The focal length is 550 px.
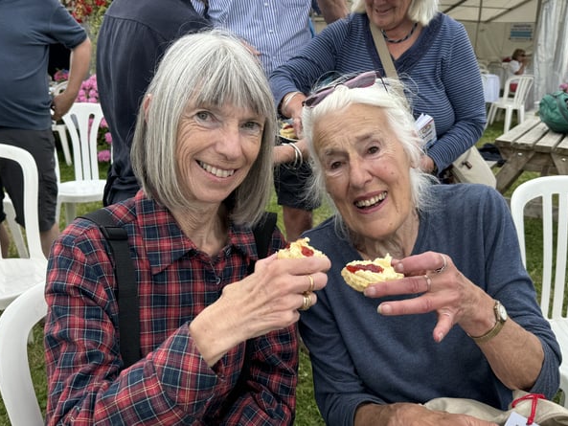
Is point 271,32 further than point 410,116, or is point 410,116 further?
point 271,32

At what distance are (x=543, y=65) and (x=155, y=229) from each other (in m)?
12.4

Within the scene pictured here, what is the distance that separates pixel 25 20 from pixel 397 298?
3.27 m

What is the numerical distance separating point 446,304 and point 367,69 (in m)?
1.51

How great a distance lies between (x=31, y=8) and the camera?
3.73m

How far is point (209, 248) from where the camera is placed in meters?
1.68

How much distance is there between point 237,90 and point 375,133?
49 cm

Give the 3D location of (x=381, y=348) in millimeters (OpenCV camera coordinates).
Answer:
(299, 416, 1676)

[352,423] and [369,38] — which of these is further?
[369,38]

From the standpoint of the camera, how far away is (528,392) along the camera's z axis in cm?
155

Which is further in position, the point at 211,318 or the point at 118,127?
the point at 118,127

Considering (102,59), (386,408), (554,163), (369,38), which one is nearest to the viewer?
(386,408)

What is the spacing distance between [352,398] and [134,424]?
2.29 ft

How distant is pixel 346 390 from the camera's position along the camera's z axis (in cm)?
167

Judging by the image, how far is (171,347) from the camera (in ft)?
3.93

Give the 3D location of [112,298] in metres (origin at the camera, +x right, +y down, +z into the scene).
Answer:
(-0.44, 0.22, 1.43)

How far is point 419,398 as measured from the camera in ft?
5.50

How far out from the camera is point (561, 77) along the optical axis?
1196cm

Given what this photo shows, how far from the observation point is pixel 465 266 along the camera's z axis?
1711mm

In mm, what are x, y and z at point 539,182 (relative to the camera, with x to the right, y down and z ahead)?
(1311, -157, 2794)

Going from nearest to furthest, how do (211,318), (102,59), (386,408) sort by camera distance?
(211,318), (386,408), (102,59)

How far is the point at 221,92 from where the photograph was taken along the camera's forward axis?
57.5 inches

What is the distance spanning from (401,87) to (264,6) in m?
0.99
